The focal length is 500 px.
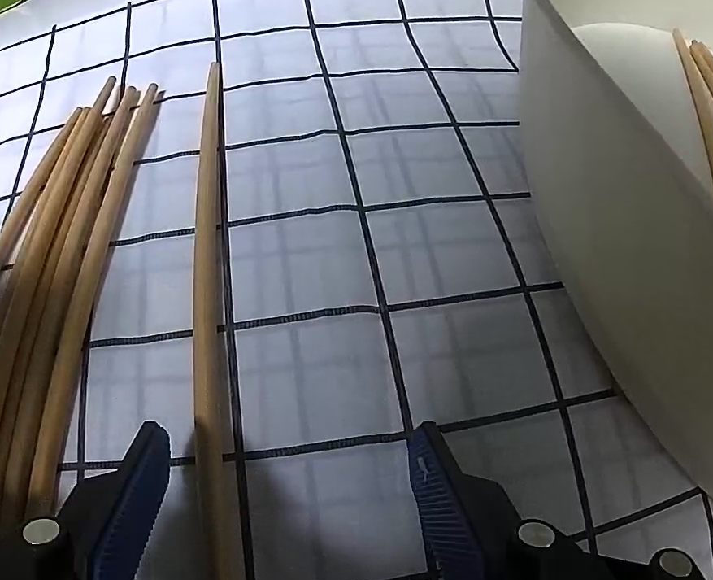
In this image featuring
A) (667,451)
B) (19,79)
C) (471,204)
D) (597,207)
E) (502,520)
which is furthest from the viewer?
(19,79)

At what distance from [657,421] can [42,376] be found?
0.18 m

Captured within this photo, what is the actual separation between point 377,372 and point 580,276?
0.07m

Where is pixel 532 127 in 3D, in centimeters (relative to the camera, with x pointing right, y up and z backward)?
(5.5, 5.0, -14.2)

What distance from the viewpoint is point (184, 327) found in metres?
0.15

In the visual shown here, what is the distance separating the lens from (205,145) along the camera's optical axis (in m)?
0.18

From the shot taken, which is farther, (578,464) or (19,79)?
(19,79)

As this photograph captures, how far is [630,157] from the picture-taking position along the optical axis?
3.49 inches

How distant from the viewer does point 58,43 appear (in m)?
0.21

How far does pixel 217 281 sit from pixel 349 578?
0.10 metres

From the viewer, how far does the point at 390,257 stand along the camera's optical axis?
0.531 ft

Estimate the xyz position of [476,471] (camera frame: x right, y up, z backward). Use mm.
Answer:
(34, -49, -128)

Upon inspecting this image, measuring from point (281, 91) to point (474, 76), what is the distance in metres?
0.09

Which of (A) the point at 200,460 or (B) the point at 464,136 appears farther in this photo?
(B) the point at 464,136

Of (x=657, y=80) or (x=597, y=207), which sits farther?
(x=657, y=80)

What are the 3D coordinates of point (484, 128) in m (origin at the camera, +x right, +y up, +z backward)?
(0.055, 0.067, -0.197)

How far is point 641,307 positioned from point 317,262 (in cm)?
9.8

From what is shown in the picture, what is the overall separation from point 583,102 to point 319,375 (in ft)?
0.33

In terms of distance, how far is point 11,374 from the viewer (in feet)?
0.44

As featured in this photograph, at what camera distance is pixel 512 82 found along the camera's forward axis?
21.5 cm

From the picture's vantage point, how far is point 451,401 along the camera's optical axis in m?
0.14

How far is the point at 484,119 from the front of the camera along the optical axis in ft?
0.65

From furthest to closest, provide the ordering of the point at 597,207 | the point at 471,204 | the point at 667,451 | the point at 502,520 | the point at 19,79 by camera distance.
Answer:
the point at 19,79 → the point at 471,204 → the point at 667,451 → the point at 597,207 → the point at 502,520
